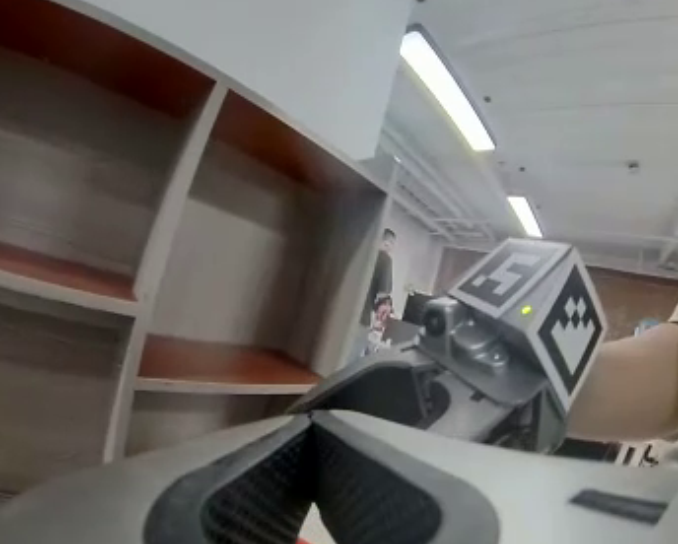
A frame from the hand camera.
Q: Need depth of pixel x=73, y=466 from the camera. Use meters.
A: 0.250 m
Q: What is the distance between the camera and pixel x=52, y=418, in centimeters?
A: 23.4 cm
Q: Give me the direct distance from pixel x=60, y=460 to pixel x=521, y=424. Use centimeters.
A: 48.1 cm
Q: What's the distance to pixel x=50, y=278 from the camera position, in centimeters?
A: 16.1 cm
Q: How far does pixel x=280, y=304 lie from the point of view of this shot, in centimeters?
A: 44.0 cm
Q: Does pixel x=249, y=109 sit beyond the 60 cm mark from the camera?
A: no
